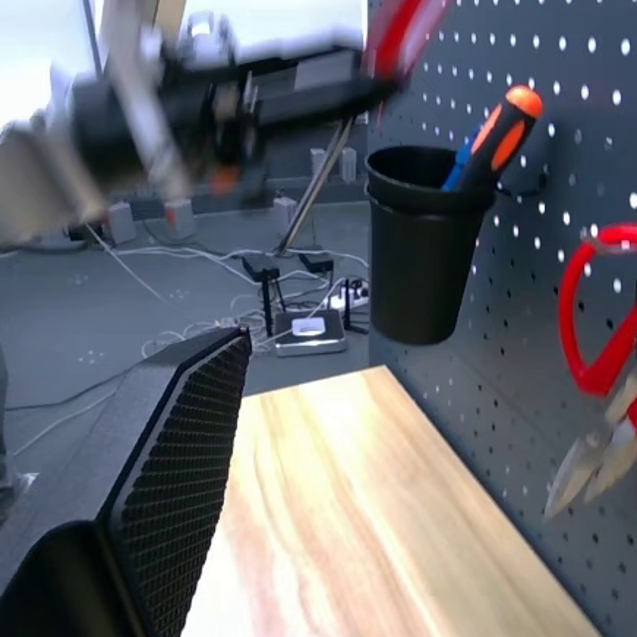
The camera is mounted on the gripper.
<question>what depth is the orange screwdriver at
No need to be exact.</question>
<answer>319 millimetres</answer>
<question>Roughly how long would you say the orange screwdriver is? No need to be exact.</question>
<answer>65 millimetres</answer>
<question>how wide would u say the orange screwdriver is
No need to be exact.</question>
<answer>24 millimetres</answer>
